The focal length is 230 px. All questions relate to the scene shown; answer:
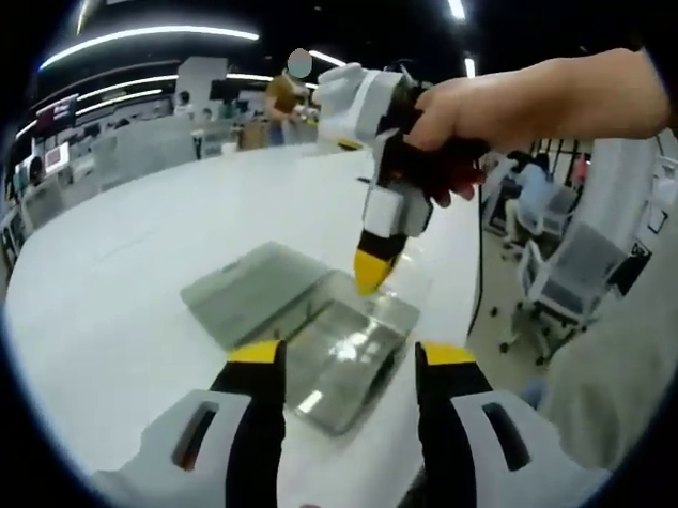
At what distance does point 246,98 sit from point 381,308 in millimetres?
4407

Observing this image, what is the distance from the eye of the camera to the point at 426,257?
0.415m

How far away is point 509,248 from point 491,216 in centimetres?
51.9

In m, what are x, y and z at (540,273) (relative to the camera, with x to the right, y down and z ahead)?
(1.057, 0.114, 0.842)

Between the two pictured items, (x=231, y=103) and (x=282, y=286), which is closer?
(x=282, y=286)

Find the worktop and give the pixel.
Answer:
[124,297]

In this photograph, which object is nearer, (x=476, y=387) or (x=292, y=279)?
(x=476, y=387)

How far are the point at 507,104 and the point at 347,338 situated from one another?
268 millimetres

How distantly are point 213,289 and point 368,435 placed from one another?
24.6cm

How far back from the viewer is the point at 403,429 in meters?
0.161

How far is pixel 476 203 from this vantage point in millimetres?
802

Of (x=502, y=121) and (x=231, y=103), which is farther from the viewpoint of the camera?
(x=231, y=103)

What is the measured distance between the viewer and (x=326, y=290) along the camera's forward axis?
11.11 inches

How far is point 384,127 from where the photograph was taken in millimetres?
138

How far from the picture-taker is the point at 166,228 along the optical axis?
0.387m

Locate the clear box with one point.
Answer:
(317, 340)

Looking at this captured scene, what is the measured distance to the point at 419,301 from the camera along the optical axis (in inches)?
12.38

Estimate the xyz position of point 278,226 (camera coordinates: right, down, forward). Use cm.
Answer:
(-12.2, -5.5, 44.5)

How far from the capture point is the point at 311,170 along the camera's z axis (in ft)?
2.693
